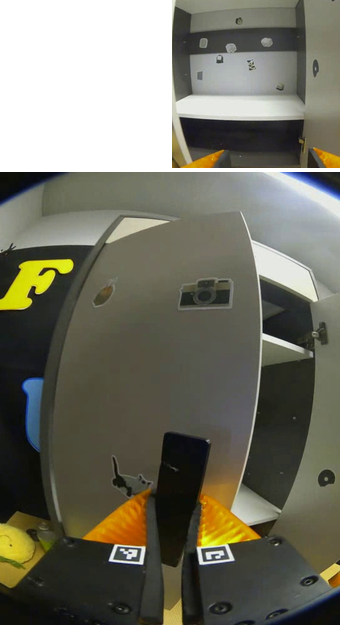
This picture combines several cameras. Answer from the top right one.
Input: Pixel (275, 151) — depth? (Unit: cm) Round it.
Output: approx. 55 centimetres
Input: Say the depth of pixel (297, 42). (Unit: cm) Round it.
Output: approx. 61 centimetres
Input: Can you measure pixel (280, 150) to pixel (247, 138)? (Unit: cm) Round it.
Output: approx. 17 centimetres
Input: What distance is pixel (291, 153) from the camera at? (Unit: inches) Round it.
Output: approx. 21 inches
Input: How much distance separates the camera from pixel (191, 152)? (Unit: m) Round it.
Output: approx. 0.53 metres
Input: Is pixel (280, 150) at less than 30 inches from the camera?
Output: yep
